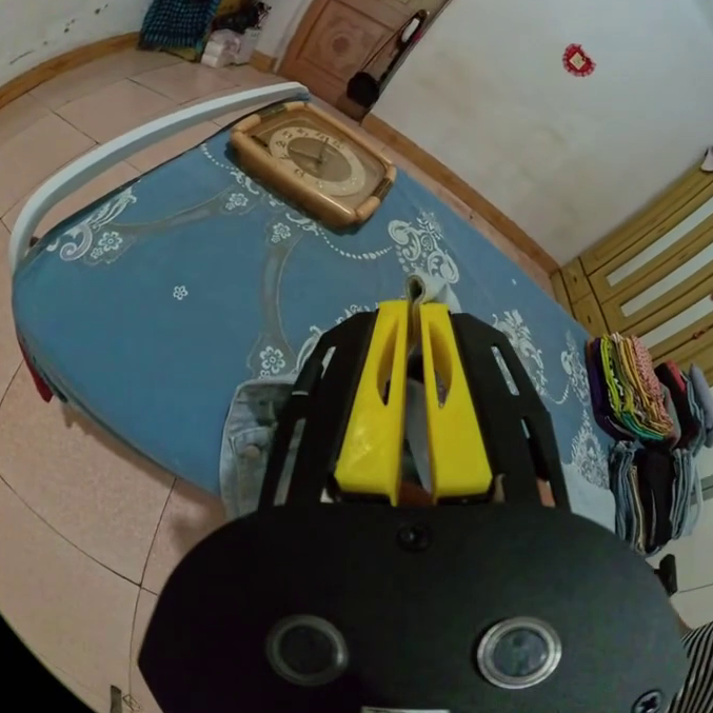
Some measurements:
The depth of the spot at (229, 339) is 19.2 in.
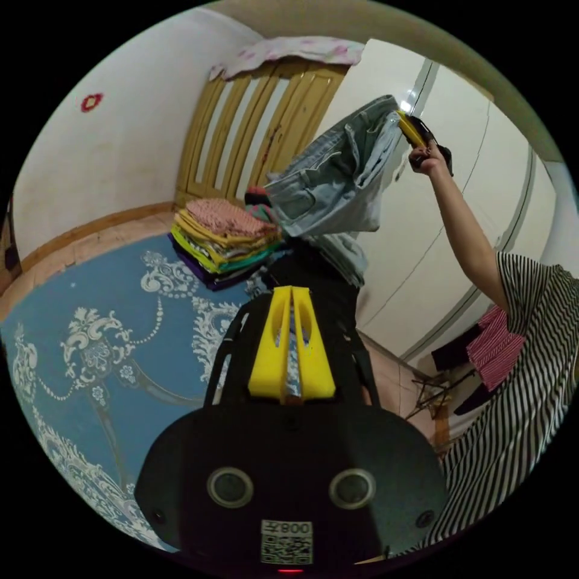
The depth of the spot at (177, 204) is 85.7 in.
